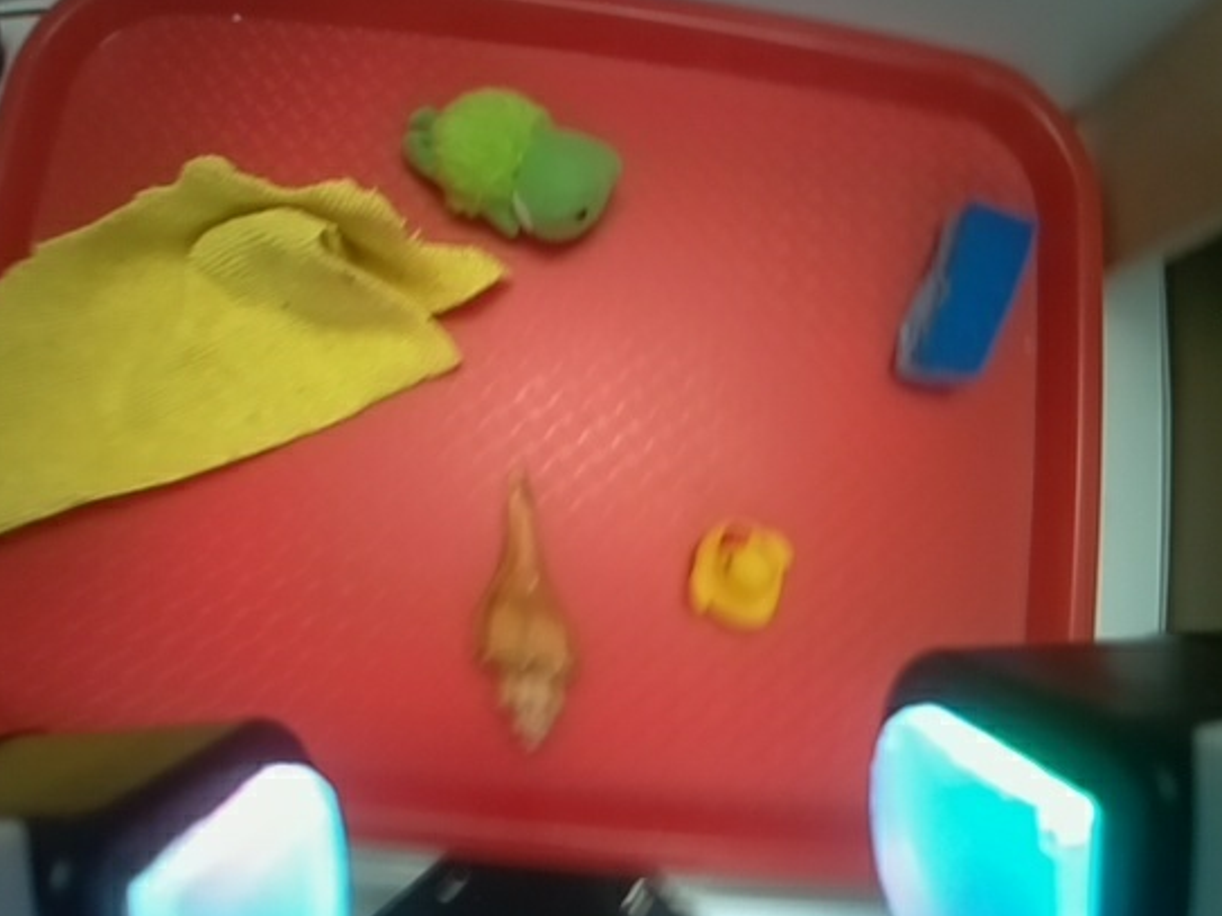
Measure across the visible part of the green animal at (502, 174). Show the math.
Real size ≈ 4.1 cm
Edge pixels: (481, 217), (537, 105)
Size in pixels = √((537 - 481)² + (217 - 105)²) = 125 px
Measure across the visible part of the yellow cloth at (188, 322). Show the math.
Real size ≈ 8.7 cm
Edge pixels: (145, 193), (234, 459)
Size in pixels = √((234 - 145)² + (459 - 193)²) = 280 px
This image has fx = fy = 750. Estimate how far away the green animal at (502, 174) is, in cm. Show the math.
Depth = focal length · real size / size in pixels = 750 · 4.1 / 125 = 24.6 cm
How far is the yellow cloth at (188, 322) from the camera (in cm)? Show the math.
Depth = focal length · real size / size in pixels = 750 · 8.7 / 280 = 23.3 cm
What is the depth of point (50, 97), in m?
0.252
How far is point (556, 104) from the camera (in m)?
0.269
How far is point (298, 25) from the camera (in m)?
0.264
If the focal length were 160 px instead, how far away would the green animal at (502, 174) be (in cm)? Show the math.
Depth = focal length · real size / size in pixels = 160 · 4.1 / 125 = 5.2 cm
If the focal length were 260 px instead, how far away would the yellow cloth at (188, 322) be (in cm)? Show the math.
Depth = focal length · real size / size in pixels = 260 · 8.7 / 280 = 8.1 cm
